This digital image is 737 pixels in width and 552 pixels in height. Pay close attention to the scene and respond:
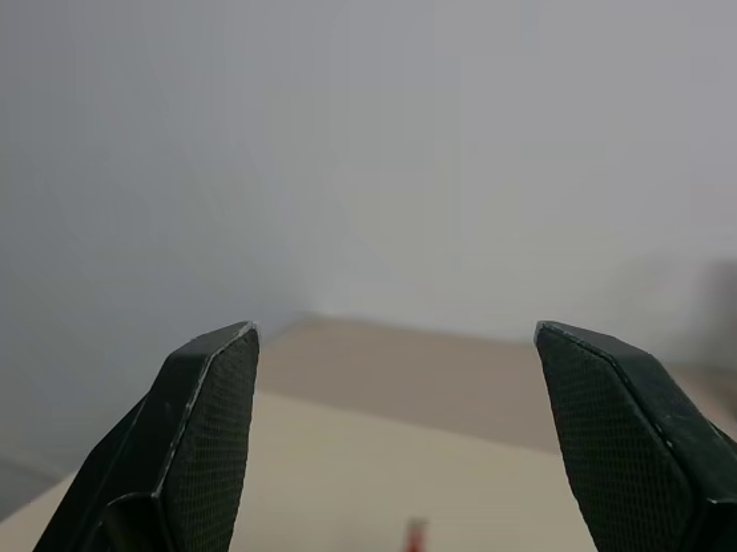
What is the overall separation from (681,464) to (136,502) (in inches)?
2.41

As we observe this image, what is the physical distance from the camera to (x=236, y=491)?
0.082m

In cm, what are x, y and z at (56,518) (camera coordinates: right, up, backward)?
(-3.4, -2.7, -5.5)

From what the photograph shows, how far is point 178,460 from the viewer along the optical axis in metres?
0.060

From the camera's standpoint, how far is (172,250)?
2.506 feet

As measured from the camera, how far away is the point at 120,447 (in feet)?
0.200

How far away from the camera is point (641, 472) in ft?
0.216

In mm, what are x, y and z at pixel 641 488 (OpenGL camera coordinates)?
(34, -27, -66)

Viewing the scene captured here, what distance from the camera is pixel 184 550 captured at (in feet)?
0.198

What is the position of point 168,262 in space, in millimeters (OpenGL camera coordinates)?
(-297, 20, -772)

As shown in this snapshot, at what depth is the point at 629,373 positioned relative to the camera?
73 mm

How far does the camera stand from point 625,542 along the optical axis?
0.227 feet

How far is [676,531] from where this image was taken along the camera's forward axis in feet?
0.196

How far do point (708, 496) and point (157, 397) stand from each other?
0.066m
